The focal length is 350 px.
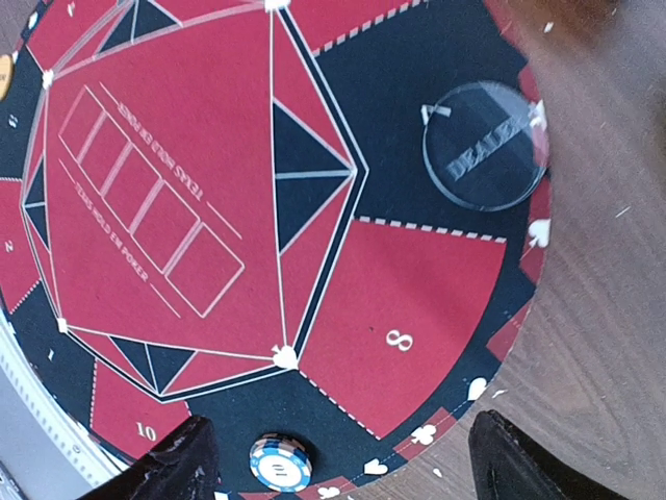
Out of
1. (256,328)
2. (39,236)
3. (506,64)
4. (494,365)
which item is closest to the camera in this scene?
(506,64)

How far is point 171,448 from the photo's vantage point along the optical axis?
2.73 inches

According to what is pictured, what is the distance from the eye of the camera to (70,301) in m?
0.221

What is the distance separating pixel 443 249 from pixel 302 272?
0.073 metres

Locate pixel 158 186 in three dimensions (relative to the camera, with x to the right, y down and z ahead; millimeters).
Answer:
(-107, -36, 191)

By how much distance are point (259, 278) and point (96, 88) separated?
18.2 centimetres

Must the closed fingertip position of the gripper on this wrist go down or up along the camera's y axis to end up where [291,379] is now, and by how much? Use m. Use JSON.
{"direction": "down", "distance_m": 0.022}

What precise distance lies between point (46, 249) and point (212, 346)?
0.173 metres

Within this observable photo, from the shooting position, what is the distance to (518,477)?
6.3 cm

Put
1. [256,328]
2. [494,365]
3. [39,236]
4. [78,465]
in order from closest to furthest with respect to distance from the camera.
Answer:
1. [494,365]
2. [256,328]
3. [39,236]
4. [78,465]

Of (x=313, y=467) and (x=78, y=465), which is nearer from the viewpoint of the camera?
(x=313, y=467)

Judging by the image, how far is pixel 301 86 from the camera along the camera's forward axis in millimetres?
169

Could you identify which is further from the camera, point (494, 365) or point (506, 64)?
point (494, 365)

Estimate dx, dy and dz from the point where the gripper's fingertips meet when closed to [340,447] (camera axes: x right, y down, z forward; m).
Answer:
(0.000, 0.069, 0.103)

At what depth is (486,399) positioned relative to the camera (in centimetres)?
17.7

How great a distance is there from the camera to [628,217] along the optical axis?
0.488ft

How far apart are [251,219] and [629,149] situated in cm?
21.4

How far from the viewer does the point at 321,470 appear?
7.89 inches

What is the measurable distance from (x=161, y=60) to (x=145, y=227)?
0.105m

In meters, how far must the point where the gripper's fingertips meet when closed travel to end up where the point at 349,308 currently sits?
0.092

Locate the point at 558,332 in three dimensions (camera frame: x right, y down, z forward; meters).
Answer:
(0.121, 0.047, 0.165)

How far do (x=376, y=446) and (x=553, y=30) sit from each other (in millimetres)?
260

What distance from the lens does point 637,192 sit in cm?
14.6

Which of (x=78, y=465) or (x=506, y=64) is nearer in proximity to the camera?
(x=506, y=64)

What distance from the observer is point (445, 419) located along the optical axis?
18.0cm

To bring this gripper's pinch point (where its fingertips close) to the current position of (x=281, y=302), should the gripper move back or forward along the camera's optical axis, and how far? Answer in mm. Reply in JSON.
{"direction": "forward", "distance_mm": 95}

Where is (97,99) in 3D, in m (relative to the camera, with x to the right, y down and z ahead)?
(-0.168, -0.103, 0.192)
